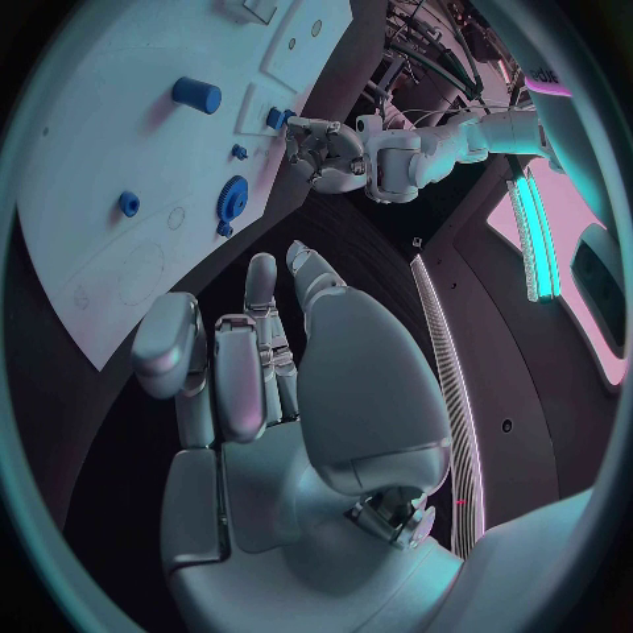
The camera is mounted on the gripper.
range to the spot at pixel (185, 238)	7 inches
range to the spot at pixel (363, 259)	68 inches
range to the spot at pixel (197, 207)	7 inches
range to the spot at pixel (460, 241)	73 inches
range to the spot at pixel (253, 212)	14 inches
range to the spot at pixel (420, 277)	92 inches
